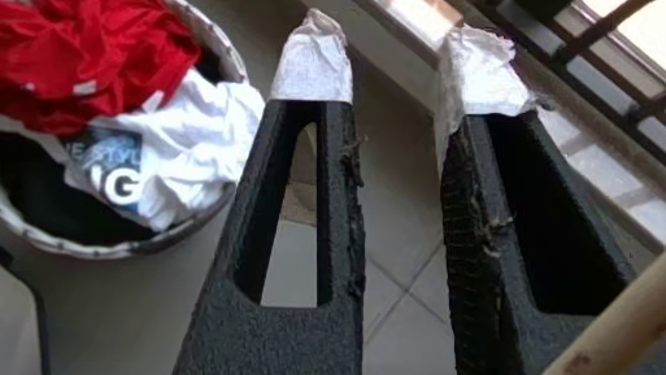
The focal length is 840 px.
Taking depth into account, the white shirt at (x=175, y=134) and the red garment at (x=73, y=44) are 16.4 cm apart.
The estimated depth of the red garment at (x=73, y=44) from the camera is 94.7 cm.
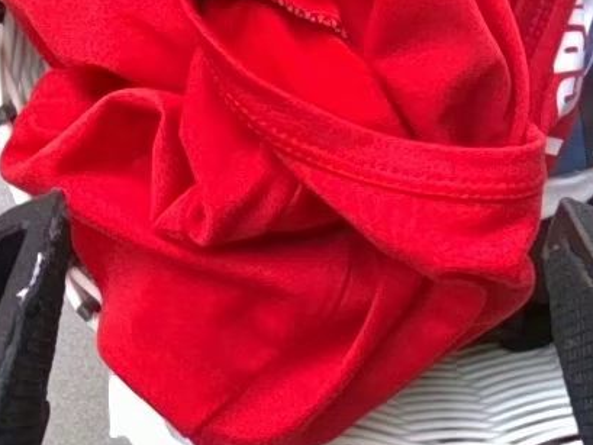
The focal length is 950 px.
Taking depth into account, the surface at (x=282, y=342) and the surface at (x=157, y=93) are 8.8 cm apart.
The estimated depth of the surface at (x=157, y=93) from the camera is 28.4 cm.
